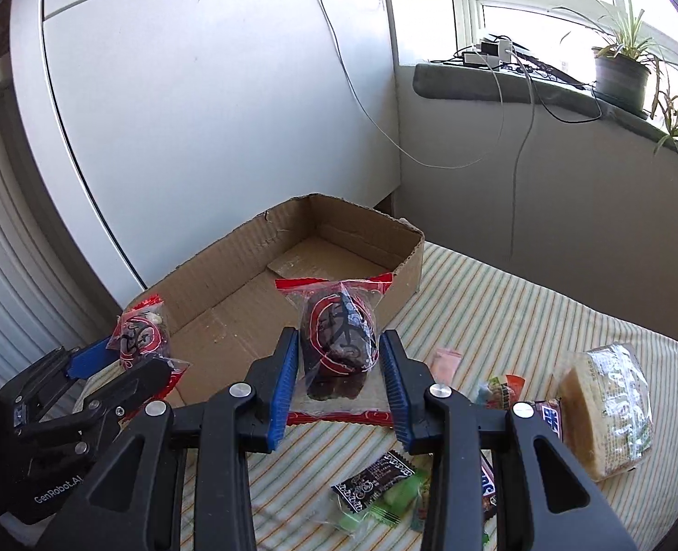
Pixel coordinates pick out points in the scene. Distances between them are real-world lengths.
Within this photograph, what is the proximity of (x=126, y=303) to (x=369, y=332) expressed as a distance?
12.29 inches

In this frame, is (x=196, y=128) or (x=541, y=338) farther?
(x=196, y=128)

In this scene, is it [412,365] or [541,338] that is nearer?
[412,365]

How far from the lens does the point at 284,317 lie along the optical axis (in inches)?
10.53

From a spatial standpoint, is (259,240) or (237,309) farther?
(259,240)

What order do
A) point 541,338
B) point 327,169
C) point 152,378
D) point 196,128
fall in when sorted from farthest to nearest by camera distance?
1. point 327,169
2. point 196,128
3. point 541,338
4. point 152,378

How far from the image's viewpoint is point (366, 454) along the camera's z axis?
17.1cm

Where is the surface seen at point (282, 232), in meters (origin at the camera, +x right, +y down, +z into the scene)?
(-0.067, -0.051, 0.327)

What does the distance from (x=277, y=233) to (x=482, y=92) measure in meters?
0.478

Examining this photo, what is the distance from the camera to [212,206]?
1.099 ft

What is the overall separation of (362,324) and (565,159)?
55.8cm

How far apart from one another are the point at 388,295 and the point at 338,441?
11.6cm

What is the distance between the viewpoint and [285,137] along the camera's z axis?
1.250ft

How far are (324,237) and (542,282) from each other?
551 millimetres

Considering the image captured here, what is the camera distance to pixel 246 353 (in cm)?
24.0

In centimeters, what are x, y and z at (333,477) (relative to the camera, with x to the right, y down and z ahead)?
(-0.3, 13.9, 15.8)

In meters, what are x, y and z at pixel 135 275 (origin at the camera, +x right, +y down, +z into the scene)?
(-0.246, 0.003, 0.280)

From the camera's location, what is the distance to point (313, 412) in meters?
0.102

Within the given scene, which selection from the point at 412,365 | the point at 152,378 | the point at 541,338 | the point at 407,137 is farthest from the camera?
the point at 407,137

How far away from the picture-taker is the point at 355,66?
1.373 ft

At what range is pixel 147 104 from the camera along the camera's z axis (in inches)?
8.22

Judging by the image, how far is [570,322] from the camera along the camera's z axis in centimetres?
21.1

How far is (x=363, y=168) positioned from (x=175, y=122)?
0.398m
